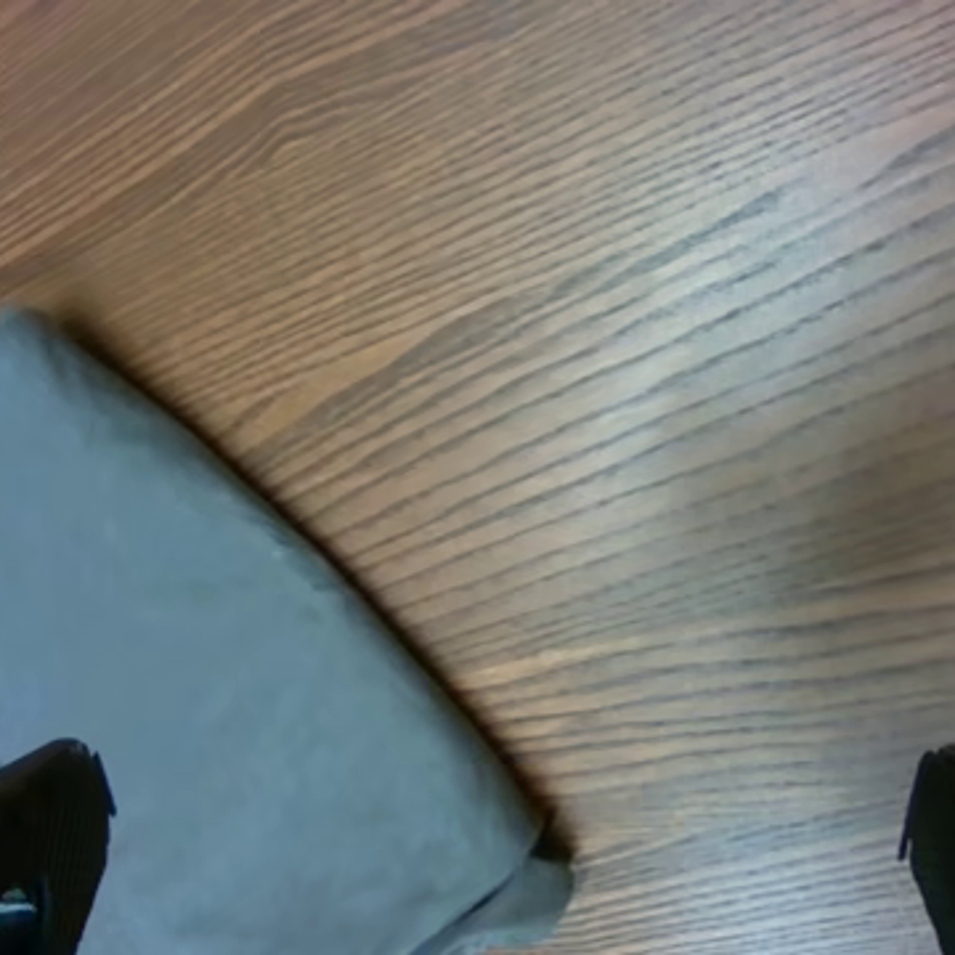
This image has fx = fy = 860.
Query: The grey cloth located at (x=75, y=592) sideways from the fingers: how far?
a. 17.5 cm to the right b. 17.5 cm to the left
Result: b
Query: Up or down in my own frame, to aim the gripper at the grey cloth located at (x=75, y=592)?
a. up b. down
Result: b
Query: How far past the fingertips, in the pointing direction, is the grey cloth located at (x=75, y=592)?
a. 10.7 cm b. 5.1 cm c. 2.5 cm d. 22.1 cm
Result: d
